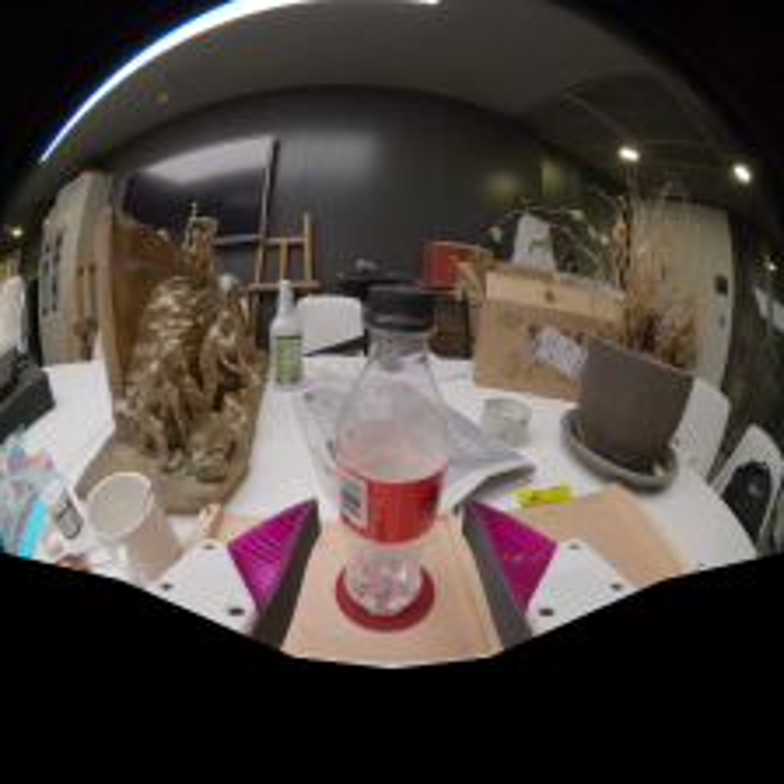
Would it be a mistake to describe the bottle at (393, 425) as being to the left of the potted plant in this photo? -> No
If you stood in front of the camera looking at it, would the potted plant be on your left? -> Yes
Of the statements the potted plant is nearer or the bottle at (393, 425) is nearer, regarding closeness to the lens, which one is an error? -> The potted plant is nearer
